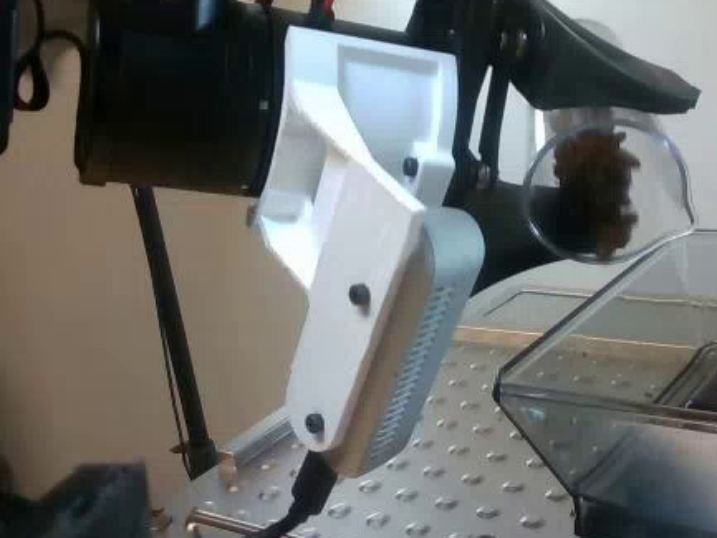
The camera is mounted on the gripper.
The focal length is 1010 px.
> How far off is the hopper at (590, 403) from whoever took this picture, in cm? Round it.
30
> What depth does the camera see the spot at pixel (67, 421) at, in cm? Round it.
208
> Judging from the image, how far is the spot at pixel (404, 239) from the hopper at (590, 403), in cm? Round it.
9
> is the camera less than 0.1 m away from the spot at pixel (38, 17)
No
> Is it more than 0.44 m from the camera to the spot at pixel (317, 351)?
No
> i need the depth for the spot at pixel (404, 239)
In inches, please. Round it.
10
